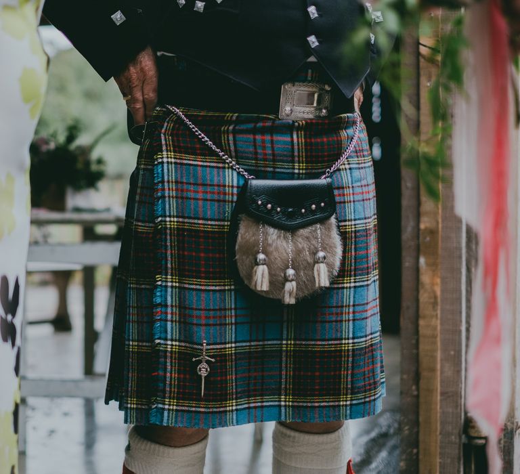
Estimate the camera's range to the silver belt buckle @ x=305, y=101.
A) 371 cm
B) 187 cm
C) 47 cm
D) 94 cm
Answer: B) 187 cm
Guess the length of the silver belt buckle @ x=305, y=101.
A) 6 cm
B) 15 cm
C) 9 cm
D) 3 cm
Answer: C) 9 cm
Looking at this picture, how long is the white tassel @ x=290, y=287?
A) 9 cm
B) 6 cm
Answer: B) 6 cm
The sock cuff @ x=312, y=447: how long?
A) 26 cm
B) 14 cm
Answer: B) 14 cm
